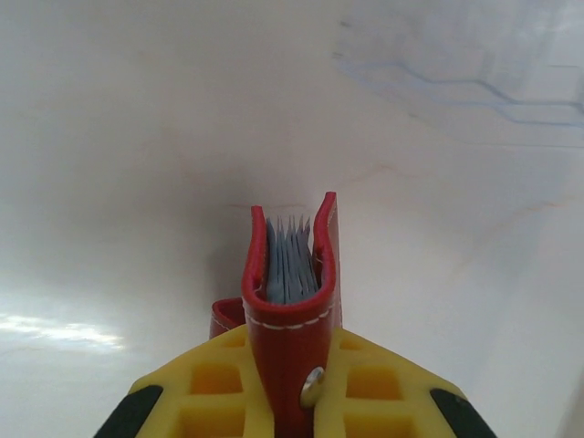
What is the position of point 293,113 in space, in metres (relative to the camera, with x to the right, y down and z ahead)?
(0.001, -0.045, 0.155)

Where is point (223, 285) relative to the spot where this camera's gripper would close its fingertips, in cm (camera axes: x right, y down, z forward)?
(-3.0, -0.5, 6.1)

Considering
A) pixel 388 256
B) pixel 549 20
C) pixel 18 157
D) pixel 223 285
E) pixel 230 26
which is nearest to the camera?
pixel 18 157

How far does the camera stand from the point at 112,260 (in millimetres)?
130

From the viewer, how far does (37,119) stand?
0.362 feet

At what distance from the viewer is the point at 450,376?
0.266 metres

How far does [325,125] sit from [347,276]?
0.079m

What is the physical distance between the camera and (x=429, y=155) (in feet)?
0.668

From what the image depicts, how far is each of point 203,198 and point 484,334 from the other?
251 millimetres

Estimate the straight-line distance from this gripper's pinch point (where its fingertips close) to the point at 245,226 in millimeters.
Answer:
71

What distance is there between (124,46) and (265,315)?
0.108 metres

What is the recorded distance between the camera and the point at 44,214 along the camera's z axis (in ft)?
0.383

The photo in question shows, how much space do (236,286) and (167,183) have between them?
55 millimetres

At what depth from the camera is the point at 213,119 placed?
0.138m

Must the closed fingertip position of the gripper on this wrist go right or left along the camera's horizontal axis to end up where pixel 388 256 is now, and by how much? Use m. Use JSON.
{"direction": "right", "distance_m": 0.054}

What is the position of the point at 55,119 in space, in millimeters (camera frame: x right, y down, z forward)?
(-75, -31, 113)

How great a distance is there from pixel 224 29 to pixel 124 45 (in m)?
0.036

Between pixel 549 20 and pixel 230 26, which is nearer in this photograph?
pixel 230 26

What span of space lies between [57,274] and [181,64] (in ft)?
0.279

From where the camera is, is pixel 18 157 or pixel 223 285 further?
pixel 223 285

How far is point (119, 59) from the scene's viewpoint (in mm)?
118

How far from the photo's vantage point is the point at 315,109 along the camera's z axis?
160 millimetres

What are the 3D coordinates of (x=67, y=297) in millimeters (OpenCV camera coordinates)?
(-79, 28, 125)

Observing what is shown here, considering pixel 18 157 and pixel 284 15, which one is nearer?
pixel 18 157

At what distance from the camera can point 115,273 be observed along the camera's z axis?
13.2cm

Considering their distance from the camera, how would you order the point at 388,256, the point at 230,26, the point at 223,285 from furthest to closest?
the point at 388,256
the point at 223,285
the point at 230,26

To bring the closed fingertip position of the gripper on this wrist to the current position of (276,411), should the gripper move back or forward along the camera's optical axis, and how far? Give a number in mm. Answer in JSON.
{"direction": "back", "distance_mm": 37}
